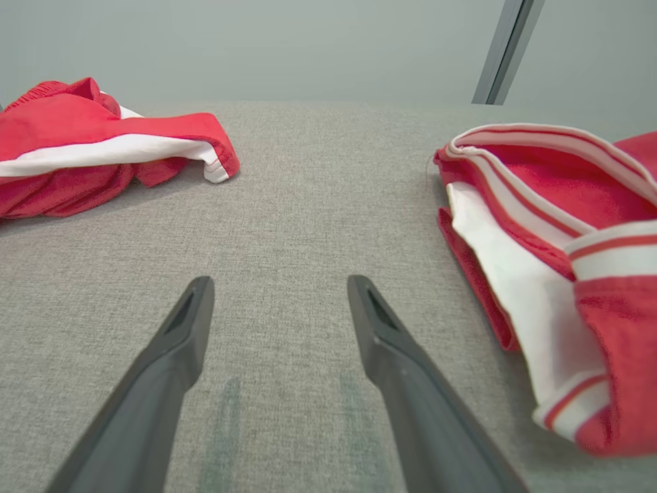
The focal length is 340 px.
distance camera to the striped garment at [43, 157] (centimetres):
17.2
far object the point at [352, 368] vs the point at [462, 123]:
point at [462, 123]
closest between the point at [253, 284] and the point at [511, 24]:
point at [253, 284]
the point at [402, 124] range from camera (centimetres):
32.5
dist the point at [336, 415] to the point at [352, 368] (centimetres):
2.0
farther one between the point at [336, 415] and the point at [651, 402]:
point at [336, 415]
